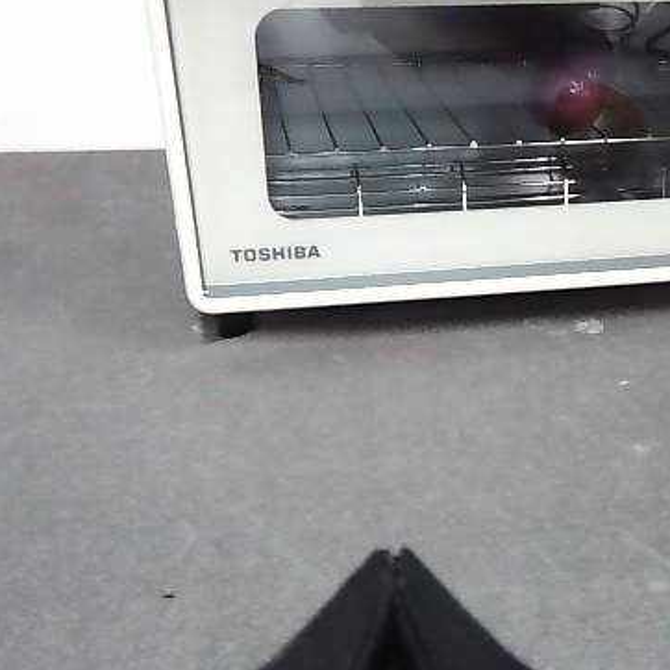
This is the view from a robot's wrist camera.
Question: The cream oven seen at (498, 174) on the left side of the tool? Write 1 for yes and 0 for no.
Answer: 0

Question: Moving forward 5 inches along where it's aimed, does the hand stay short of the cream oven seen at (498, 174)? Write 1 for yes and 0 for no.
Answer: 1

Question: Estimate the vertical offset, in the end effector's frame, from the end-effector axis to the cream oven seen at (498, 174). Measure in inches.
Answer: Offset is 1.4 inches up.

